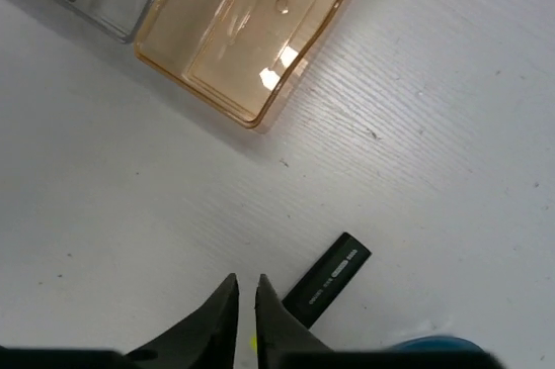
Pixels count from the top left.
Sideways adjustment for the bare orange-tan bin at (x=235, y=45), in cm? 1.4 cm to the left
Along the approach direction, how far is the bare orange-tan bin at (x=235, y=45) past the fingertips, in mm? about 186 mm
